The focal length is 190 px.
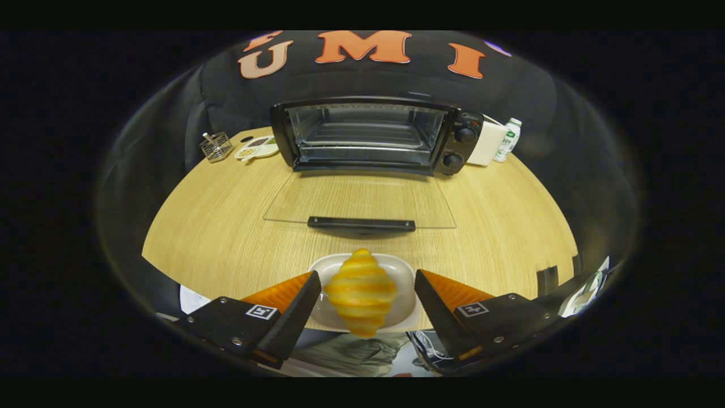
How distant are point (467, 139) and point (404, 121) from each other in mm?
229

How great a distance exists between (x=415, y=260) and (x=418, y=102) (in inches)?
10.52

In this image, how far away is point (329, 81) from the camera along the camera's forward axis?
0.562 metres

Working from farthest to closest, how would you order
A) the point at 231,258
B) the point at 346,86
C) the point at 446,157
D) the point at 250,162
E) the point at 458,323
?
the point at 346,86 > the point at 250,162 > the point at 446,157 > the point at 231,258 > the point at 458,323

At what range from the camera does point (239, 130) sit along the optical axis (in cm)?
75.2

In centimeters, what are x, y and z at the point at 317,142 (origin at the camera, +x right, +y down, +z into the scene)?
(-10.1, -15.8, 33.9)

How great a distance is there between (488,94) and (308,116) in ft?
2.516

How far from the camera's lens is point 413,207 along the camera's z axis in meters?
0.315

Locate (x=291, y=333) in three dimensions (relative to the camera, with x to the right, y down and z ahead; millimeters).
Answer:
(-44, 80, 77)

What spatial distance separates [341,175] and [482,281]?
0.338 metres

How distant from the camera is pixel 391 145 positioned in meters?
0.340

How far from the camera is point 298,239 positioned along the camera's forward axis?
26.5 centimetres

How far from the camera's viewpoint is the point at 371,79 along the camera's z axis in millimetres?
552

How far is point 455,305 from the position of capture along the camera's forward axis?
0.090 meters

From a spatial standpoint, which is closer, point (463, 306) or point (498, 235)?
point (463, 306)

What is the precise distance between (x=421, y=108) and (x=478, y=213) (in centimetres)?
24.0

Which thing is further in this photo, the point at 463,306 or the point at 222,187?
the point at 222,187

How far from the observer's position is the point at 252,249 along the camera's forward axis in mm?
248

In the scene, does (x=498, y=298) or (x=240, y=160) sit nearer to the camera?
(x=498, y=298)

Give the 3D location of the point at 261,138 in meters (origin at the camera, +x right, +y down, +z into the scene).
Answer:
(-0.354, -0.278, 0.499)

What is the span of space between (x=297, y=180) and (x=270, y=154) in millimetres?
171

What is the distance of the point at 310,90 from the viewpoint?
0.599m

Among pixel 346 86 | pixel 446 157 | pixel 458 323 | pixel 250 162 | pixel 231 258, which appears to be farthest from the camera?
pixel 346 86
